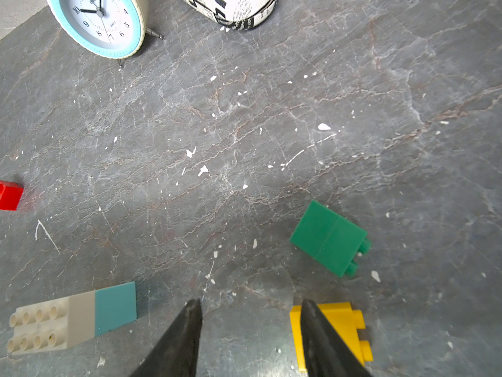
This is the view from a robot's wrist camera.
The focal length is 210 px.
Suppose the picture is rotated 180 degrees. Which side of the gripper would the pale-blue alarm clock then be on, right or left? right
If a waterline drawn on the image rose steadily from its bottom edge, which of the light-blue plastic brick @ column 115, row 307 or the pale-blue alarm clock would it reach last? the pale-blue alarm clock
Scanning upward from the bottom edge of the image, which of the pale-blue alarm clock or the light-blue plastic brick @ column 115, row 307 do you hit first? the light-blue plastic brick
